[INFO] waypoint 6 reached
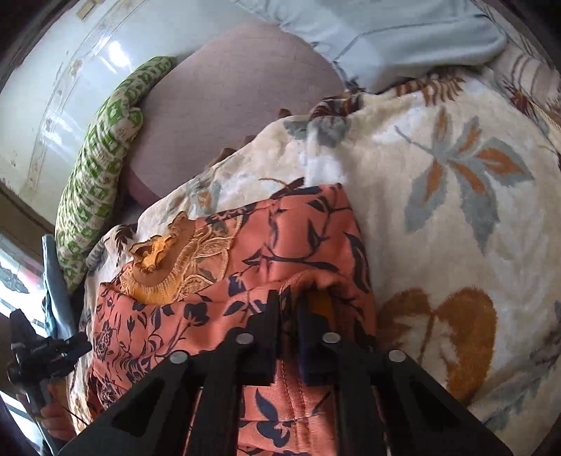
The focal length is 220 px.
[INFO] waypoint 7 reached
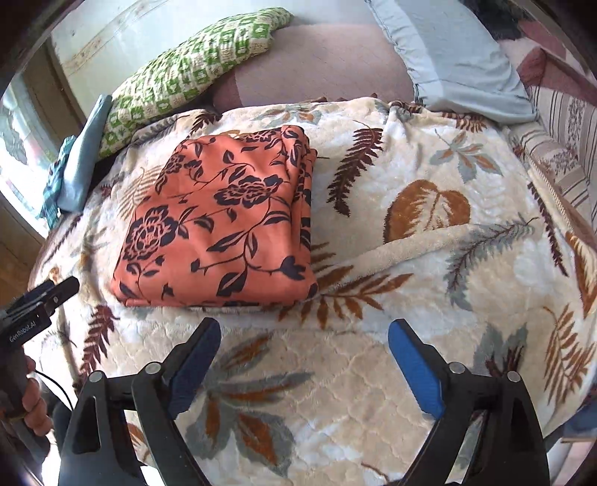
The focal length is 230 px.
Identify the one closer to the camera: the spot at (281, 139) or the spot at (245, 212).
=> The spot at (245, 212)
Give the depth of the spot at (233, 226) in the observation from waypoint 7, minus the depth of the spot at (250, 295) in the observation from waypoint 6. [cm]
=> 5.1cm
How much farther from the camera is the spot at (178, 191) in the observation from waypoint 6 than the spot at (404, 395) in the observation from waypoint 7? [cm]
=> 18.0cm
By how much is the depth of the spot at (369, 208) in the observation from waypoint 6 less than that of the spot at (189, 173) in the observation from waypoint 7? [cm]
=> 11.0cm
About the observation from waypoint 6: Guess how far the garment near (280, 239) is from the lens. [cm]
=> 14.4cm
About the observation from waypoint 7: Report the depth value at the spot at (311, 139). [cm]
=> 36.8cm
